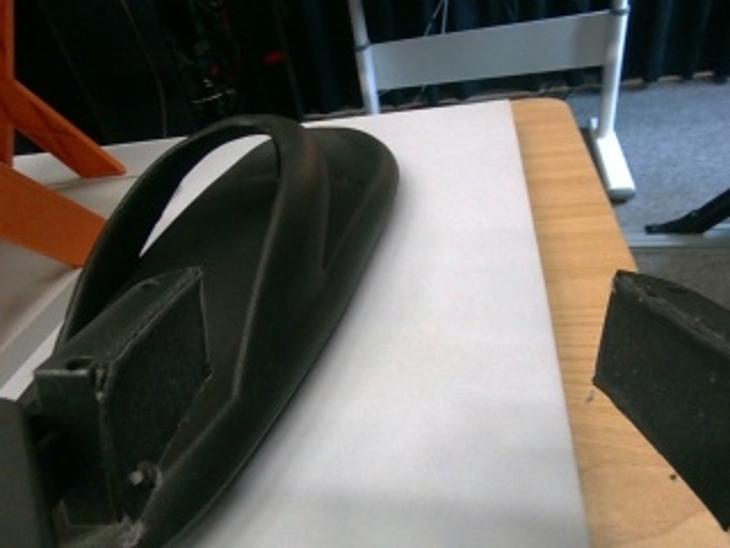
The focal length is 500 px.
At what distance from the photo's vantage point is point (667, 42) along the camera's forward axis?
1.911 meters

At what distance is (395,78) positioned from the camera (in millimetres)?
1663

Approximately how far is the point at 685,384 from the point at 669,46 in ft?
7.711

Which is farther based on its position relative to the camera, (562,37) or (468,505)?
(562,37)

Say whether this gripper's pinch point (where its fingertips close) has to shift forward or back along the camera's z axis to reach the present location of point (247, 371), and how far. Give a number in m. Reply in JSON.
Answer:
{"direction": "forward", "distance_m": 0.044}

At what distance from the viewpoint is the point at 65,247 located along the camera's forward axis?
0.251m

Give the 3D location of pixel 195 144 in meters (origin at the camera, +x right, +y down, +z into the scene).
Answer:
(-0.083, -0.063, 0.239)

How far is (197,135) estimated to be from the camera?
0.240 m

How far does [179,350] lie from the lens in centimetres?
8.5

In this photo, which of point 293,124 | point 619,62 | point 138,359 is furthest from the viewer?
point 619,62

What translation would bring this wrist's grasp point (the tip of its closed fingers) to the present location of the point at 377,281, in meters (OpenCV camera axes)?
(0.000, -0.003, 0.119)

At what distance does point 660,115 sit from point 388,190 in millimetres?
1890

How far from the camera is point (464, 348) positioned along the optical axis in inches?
7.48

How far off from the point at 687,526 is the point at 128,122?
5.927ft

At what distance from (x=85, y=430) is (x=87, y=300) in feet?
0.486

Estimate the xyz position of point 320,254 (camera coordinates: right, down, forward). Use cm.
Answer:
(-1.7, -0.8, 19.4)

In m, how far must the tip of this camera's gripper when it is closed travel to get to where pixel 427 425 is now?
0.070

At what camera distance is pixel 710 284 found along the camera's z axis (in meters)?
1.051

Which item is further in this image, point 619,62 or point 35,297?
point 619,62

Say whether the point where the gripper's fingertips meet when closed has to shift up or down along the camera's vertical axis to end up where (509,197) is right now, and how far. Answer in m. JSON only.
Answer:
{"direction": "up", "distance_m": 0.048}

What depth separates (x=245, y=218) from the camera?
25.6 cm

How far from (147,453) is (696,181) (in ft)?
5.427

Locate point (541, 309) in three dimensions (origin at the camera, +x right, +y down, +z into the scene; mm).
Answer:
(71, 14, 201)

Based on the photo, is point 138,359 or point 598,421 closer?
point 138,359

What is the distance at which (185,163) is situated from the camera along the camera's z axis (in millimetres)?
237

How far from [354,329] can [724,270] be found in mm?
1167

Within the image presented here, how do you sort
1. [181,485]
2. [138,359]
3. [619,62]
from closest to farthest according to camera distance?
[138,359] < [181,485] < [619,62]
